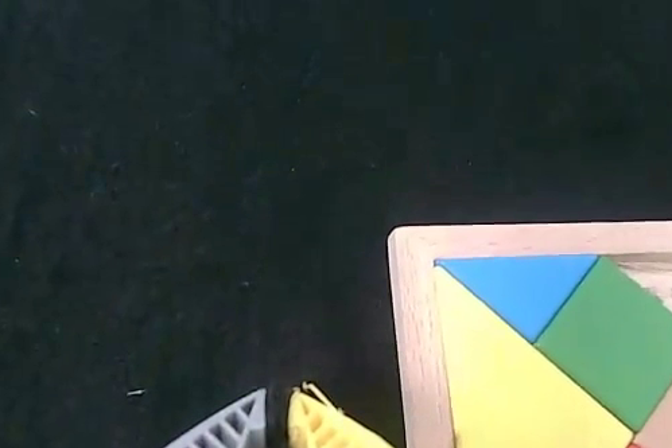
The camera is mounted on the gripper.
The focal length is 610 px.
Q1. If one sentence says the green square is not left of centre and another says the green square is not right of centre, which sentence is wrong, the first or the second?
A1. The second.

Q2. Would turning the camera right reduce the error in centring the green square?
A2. Yes.

